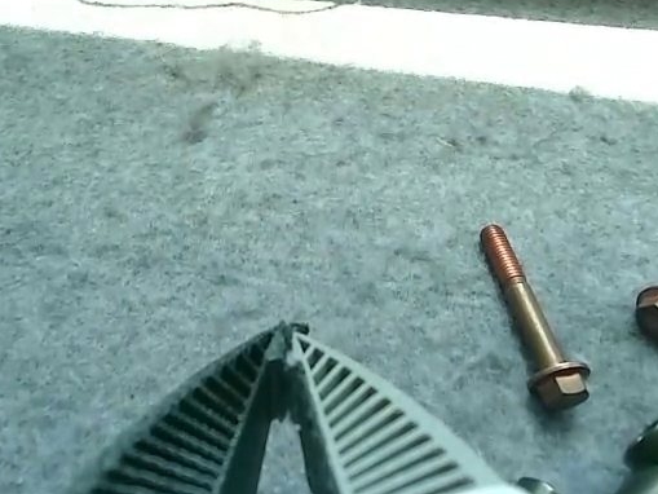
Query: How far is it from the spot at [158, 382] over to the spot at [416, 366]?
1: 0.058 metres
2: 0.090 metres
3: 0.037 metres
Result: 2: 0.090 metres
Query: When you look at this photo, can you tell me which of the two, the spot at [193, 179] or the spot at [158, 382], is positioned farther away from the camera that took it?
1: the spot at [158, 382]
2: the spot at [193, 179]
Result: 2: the spot at [193, 179]
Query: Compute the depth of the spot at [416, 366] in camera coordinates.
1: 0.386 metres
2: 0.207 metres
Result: 2: 0.207 metres
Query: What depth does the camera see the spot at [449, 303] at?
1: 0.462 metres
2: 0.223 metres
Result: 2: 0.223 metres
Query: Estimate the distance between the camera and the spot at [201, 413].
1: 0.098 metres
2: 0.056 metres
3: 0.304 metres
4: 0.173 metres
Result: 1: 0.098 metres
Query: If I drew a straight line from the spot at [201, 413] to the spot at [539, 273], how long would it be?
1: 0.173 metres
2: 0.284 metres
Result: 1: 0.173 metres
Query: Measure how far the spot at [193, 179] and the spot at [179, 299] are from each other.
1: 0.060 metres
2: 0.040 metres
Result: 1: 0.060 metres
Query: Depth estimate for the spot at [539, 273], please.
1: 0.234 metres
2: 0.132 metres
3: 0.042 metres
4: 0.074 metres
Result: 1: 0.234 metres
